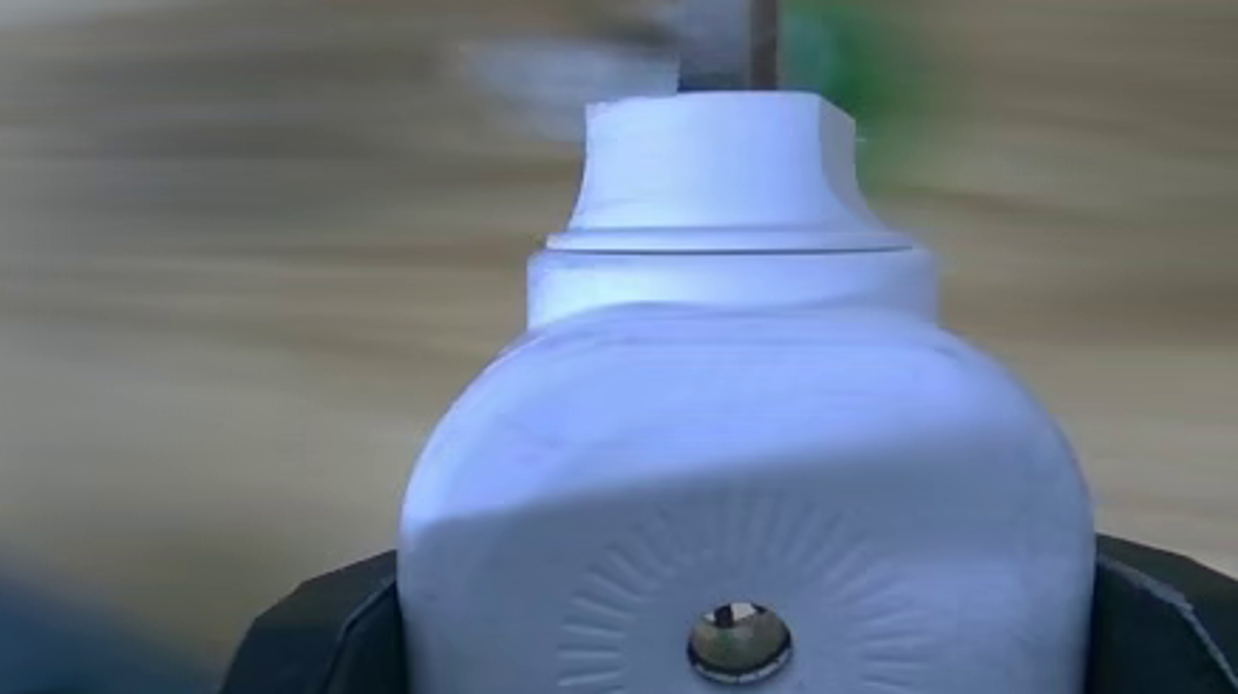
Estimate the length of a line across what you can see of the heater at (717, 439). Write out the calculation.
Physical size: about 4.8 cm
Endpoints: (432, 439), (1060, 439)
Size in pixels = 1060 - 432 = 628 px
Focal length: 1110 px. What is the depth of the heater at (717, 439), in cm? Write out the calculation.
Distance from the camera = focal length * physical size / size in pixels = 1110 * 4.8 / 628 = 8.5 cm
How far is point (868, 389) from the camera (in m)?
0.082
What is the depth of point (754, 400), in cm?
8.3
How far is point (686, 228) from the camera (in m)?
0.087
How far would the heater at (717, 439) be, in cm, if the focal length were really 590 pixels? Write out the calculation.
Distance from the camera = focal length * physical size / size in pixels = 590 * 4.8 / 628 = 4.5 cm
